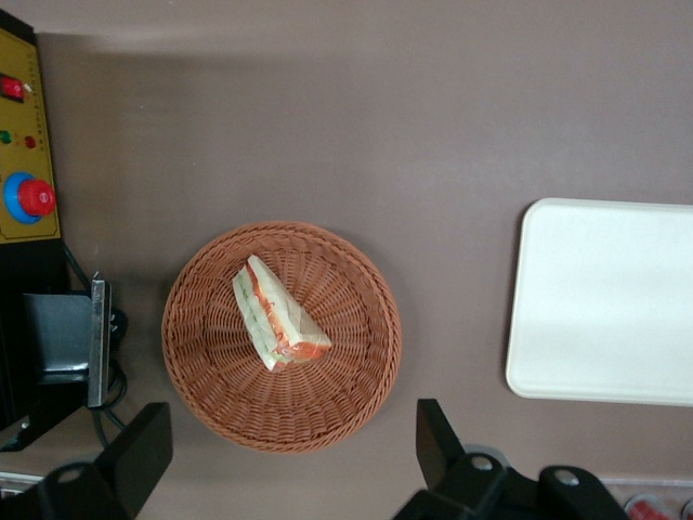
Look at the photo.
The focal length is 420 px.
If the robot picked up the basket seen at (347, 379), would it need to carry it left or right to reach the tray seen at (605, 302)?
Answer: Right.
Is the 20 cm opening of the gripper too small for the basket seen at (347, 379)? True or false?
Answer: True.
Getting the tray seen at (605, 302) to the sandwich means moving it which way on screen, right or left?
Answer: Left.
